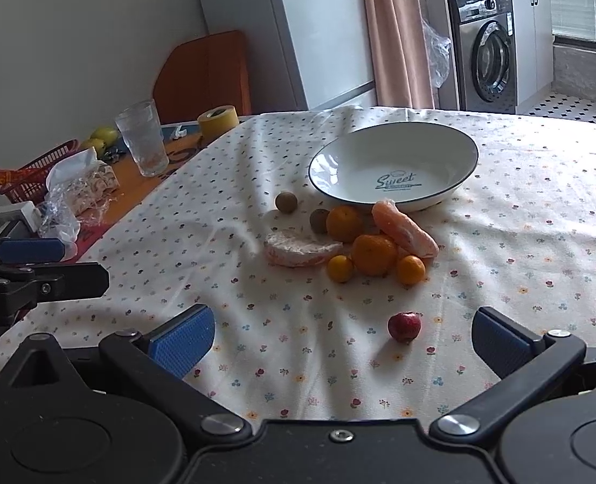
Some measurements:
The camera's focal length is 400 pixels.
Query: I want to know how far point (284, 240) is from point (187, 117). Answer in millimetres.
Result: I get 1154 mm.
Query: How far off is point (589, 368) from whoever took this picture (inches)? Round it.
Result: Roughly 3 in.
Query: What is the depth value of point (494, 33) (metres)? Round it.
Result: Close to 1.66 m.
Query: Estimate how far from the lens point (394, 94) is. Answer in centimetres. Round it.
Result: About 139 cm from the camera.
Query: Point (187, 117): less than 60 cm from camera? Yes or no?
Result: no
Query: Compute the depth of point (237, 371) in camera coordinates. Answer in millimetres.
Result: I'd say 319 mm.
